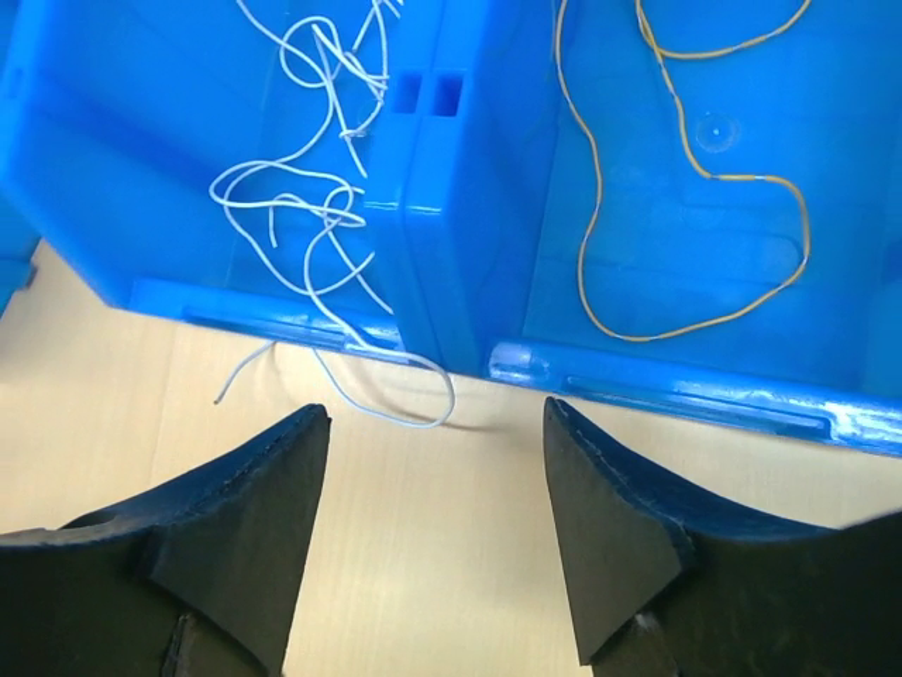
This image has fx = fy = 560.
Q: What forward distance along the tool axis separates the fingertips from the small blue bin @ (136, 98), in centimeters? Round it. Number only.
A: 13
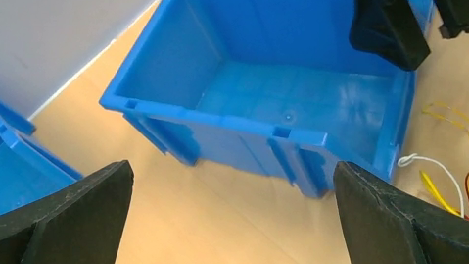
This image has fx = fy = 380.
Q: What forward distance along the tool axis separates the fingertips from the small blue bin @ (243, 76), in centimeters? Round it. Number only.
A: 24
